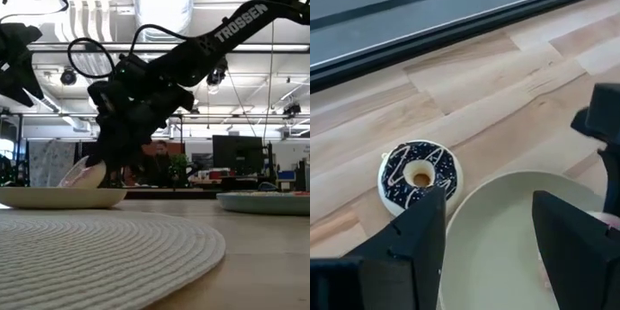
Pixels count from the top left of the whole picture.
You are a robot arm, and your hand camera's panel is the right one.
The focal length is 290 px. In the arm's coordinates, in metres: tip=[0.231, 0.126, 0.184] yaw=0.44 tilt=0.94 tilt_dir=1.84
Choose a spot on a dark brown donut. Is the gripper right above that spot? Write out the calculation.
Dark brown donut: pixel (418, 174)
Where the gripper would land: (433, 279)
Error right in the image ~ -0.023 m
Error up in the image ~ 0.087 m
Image right, in the arm's axes = (cos(yaw), sin(yaw)) = (cos(0.44), sin(0.44)) = (0.905, 0.426)
Image up, in the arm's axes = (-sin(yaw), cos(yaw)) = (-0.426, 0.905)
Move = error right * image right + error up * image up = -0.023 * (0.905, 0.426) + 0.087 * (-0.426, 0.905) = (-0.058, 0.069) m
New position = tip + move = (0.231, 0.126) + (-0.058, 0.069) = (0.173, 0.195) m
Distance to move = sqrt((-0.058)**2 + 0.069**2) = 0.090 m
Lined up (within 0.02 m)? 0.090 >= 0.02, so no
